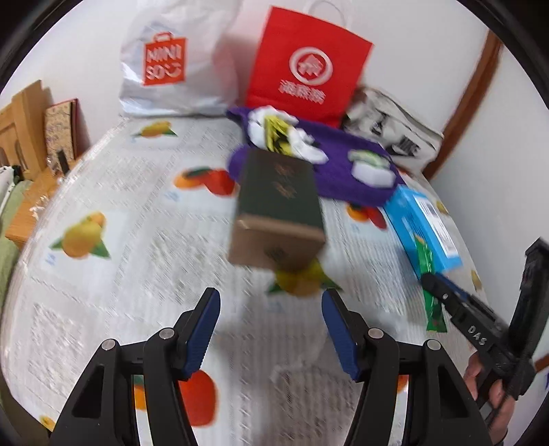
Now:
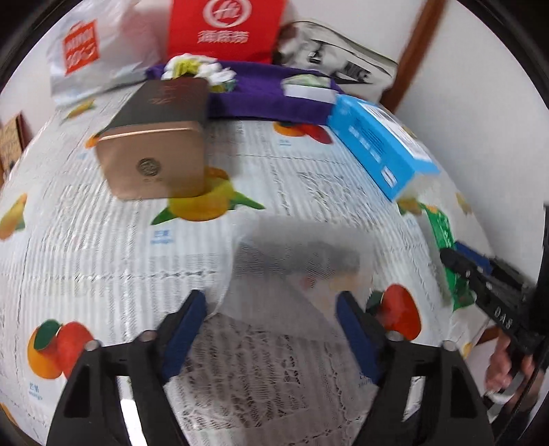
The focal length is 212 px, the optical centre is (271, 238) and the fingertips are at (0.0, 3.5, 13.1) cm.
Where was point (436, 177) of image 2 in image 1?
[459, 268]
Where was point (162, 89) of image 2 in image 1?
[278, 170]
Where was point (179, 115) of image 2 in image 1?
[306, 216]
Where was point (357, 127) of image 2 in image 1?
[409, 220]
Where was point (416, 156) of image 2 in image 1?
[448, 254]
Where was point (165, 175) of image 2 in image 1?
[284, 262]
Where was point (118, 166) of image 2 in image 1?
[248, 246]
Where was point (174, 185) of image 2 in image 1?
[284, 265]
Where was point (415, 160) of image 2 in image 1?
[447, 258]
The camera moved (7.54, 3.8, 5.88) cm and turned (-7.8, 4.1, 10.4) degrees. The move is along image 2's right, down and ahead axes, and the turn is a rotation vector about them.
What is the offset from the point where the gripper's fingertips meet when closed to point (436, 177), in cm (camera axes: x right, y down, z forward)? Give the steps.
In image 1: (459, 268)
Lens distortion: too large to triangulate
Depth ≈ 20.2 cm
Right of the camera ≈ 21.4 cm
Down from the camera ≈ -7.8 cm
From the fingertips = (right, down, depth) − fingertips = (21.4, -7.8, 20.2) − (0.0, 3.5, 13.1) = (21.4, -11.3, 7.1) cm
Between the fingers? no
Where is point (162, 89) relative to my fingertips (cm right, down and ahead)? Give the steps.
In image 1: (278, 170)
Lens distortion: too large to triangulate
Depth ≈ 13.4 cm
Right of the camera ≈ -9.7 cm
Down from the camera ≈ -13.3 cm
From the fingertips = (right, down, depth) − fingertips = (-9.7, -13.3, 13.4) − (0.0, 3.5, 13.1) = (-9.7, -16.8, 0.3) cm
Between the fingers? no
